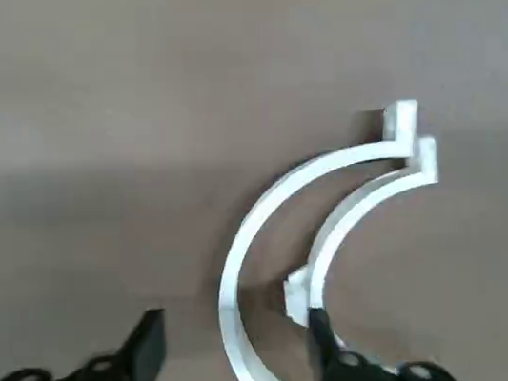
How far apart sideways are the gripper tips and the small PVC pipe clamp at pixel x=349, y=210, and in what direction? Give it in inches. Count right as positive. +2.0
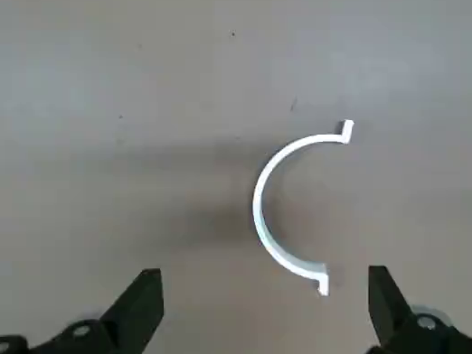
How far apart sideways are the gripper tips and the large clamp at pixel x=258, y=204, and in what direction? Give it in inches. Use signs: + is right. -1.0
